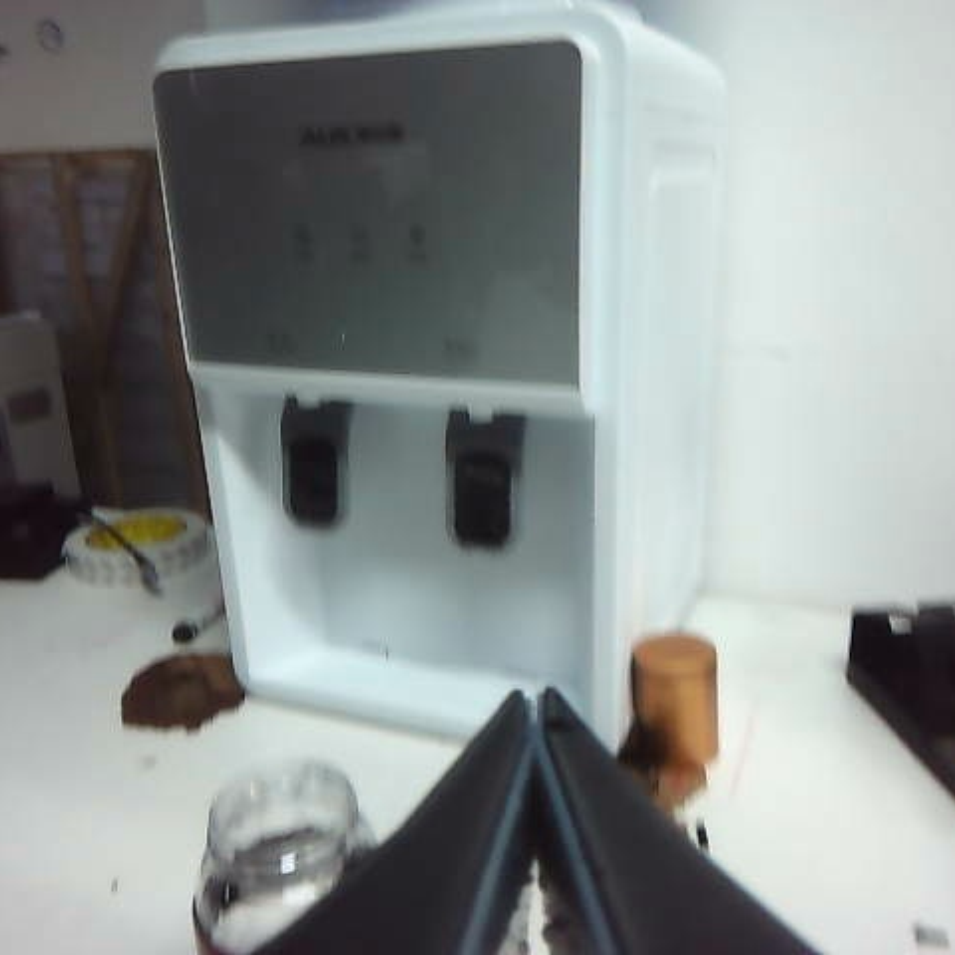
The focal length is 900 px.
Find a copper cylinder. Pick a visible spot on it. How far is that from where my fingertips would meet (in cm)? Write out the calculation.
Where the fingertips would meet: at (432, 827), depth: about 9.6 cm
Copper cylinder: at (675, 697), depth: about 49.1 cm
Forward = object depth - fingertip depth = 49.1 - 9.6 = 39.5 cm
Right of the fingertips: about 9.5 cm
Down from the fingertips: about 8.3 cm
Total distance = sqrt(forward^2 + right^2 + down^2) = sqrt(39.5^2 + 9.5^2 + 8.3^2) = 41.5 cm
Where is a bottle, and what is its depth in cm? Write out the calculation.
Position in the image: (277, 858)
Edges: (193, 902), (351, 784)
Apparent span = sqrt((351 - 193)^2 + (902 - 784)^2) = 197 px
Actual span: about 6.0 cm
Depth = focal length * actual span / apparent span = 900 * 6.0 / 197 = 27.4 cm
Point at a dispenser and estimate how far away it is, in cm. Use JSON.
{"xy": [428, 299], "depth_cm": 43.2}
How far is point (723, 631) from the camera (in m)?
0.652
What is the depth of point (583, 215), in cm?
39.7
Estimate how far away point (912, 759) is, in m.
0.516
